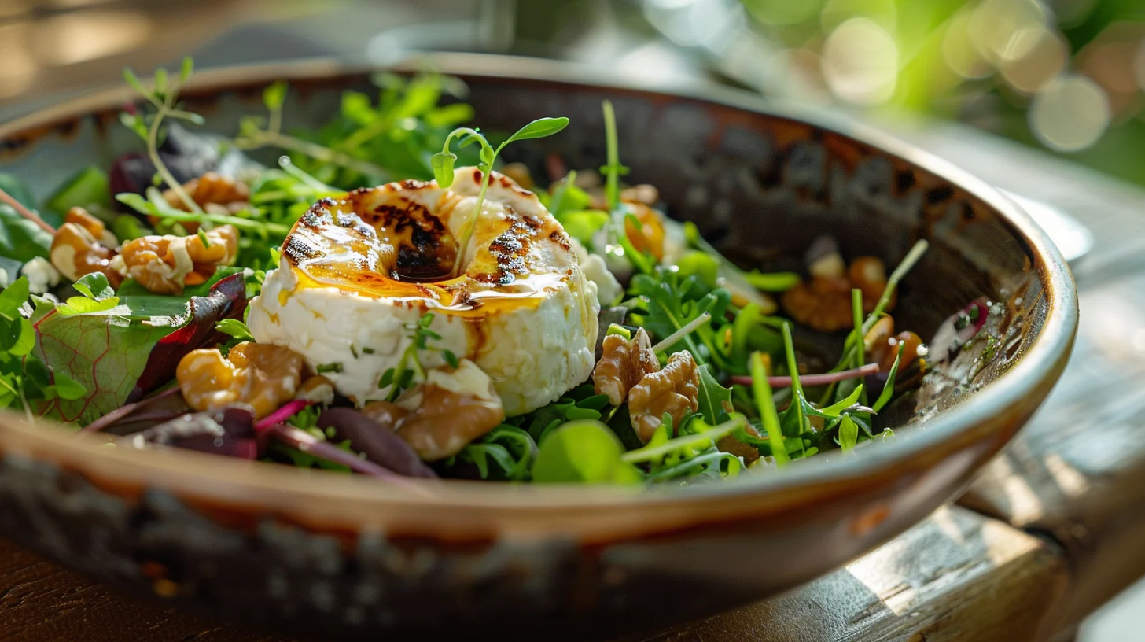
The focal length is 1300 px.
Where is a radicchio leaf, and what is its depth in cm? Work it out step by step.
Position in the image: (126, 348)
Edges: (37, 409), (245, 304)
Size in pixels = √((245 - 37)² + (409 - 304)²) = 233 px
True size ≈ 4.9 cm
Depth = focal length × true size / size in pixels = 1300 × 4.9 / 233 = 27.3 cm
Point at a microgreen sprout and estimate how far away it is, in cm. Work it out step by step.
Position in the image: (484, 167)
Edges: (450, 274), (561, 116)
Size in pixels = √((561 - 450)² + (274 - 116)²) = 193 px
True size ≈ 4.3 cm
Depth = focal length × true size / size in pixels = 1300 × 4.3 / 193 = 29.0 cm
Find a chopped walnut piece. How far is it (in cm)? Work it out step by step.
Position in the image: (442, 411)
Edges: (371, 418), (498, 396)
Size in pixels = √((498 - 371)² + (418 - 396)²) = 129 px
True size ≈ 2.4 cm
Depth = focal length × true size / size in pixels = 1300 × 2.4 / 129 = 24.2 cm
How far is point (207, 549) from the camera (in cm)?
19.5
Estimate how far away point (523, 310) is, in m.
0.26
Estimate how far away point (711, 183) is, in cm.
39.3
